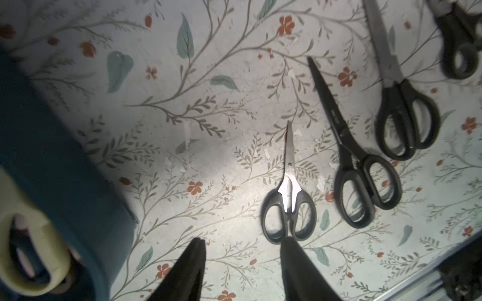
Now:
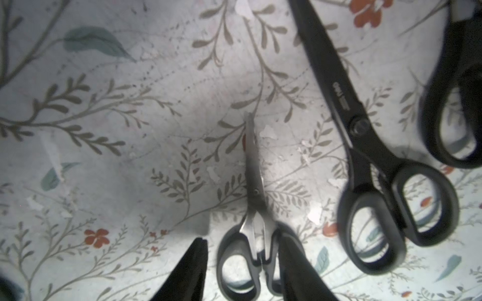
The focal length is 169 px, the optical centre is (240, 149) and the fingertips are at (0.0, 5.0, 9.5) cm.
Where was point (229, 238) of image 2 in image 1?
[271, 195]
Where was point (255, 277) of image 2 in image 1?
[285, 222]
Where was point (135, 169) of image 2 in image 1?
[227, 146]
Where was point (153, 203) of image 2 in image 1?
[231, 167]
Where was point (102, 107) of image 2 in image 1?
[219, 111]
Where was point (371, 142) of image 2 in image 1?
[351, 142]
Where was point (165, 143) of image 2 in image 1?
[245, 133]
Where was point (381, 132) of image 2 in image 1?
[356, 138]
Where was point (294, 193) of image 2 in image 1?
[310, 170]
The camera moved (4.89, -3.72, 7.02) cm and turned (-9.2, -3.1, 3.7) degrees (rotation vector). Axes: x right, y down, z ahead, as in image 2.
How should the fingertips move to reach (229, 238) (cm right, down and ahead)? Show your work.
Same point in image 1: (271, 195)
Lens distortion: small
Without the rotation = (271, 195) rotated by (9.2, 3.1, -3.7) degrees = (282, 165)
Shift in y = 165 - 238 = -73 px
Pixels from centre = 165 - 149 = 16 px
Depth = (focal length * move down - pixels from centre * move ahead) / shift = (169 * (-3.72) - 16 * 7.02) / (-73) = (-628.68 - 112.32) / (-73) = -741 / (-73) = 10.2 cm
Right of the camera ≈ -0.7 cm
Down from the camera ≈ 5.0 cm
Offset = (right, down, depth) - fingertips = (-0.7, 5.0, 10.2) - (0.0, 5.0, 9.5) = (-0.7, 0.0, 0.7) cm
Between the fingers? maybe
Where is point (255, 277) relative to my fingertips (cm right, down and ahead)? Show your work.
Same point in image 1: (285, 222)
Lens distortion: small
Without the rotation = (285, 222) rotated by (9.2, 3.1, -3.7) degrees = (296, 189)
Shift in y = 189 - 277 = -88 px
Pixels from centre = 189 - 149 = 40 px
Depth = (focal length * move down - pixels from centre * move ahead) / shift = (169 * (-3.72) - 40 * 7.02) / (-88) = (-628.68 - 280.8) / (-88) = -909.48 / (-88) = 10.3 cm
Right of the camera ≈ 0.9 cm
Down from the camera ≈ 7.3 cm
Offset = (right, down, depth) - fingertips = (0.9, 7.3, 10.3) - (0.0, 5.0, 9.5) = (0.9, 2.3, 0.8) cm
Between the fingers? no
